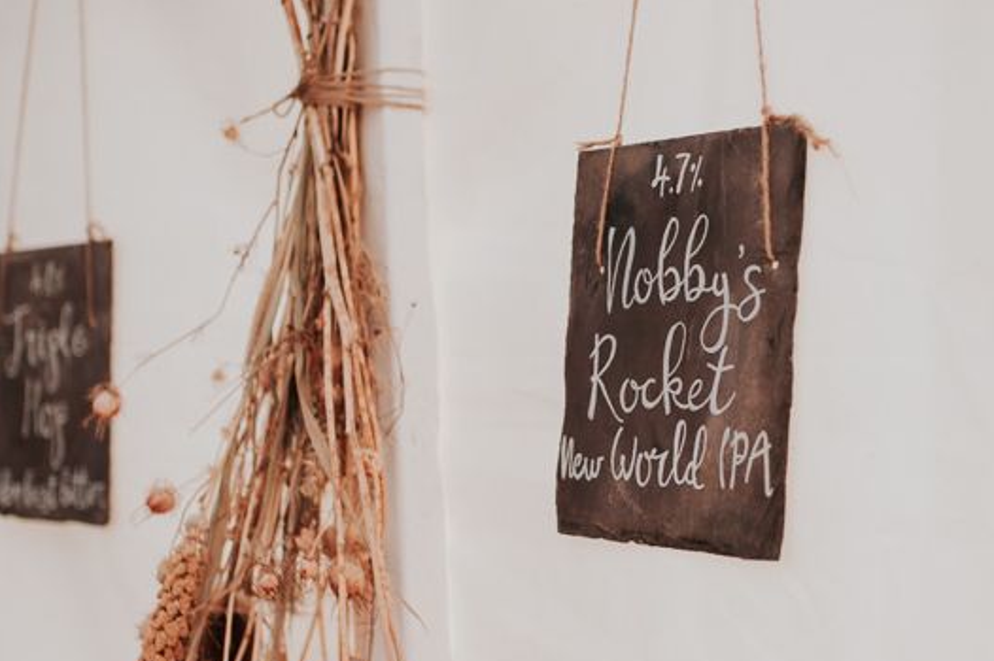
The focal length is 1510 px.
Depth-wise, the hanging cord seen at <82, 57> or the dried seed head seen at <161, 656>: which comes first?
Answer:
The dried seed head is closest.
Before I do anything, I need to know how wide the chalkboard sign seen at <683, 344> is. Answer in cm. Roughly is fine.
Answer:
roughly 16 cm
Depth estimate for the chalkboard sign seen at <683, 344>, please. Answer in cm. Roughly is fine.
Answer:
It's about 109 cm away.
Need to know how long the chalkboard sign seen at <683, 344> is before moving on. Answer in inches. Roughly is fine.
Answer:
About 12 in, I think.
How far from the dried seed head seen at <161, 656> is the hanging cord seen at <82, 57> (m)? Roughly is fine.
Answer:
Approximately 0.65 m.
